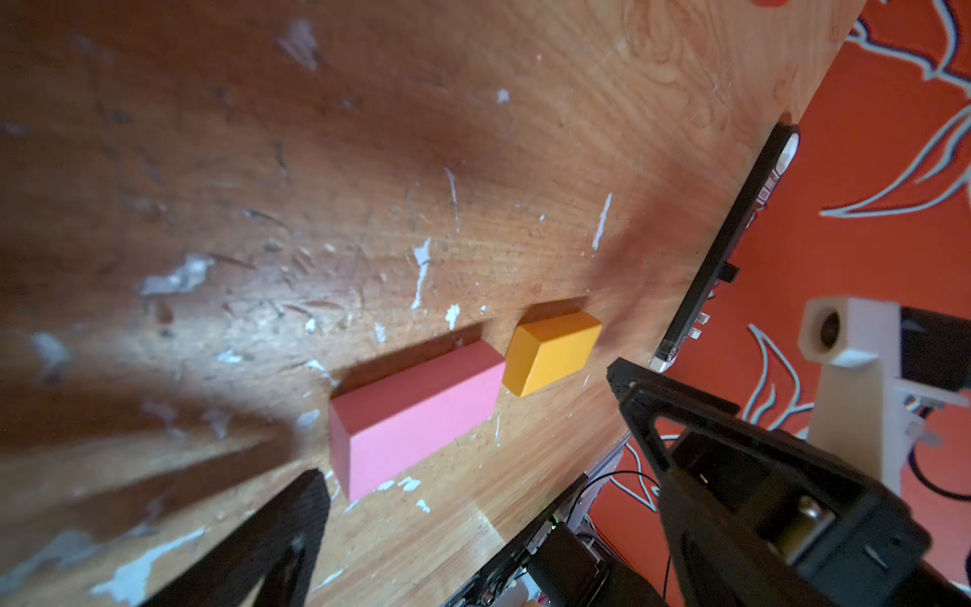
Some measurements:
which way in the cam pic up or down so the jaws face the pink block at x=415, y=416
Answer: up
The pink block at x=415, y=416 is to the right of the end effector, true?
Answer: no
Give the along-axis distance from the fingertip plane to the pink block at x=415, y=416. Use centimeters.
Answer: 1.4cm
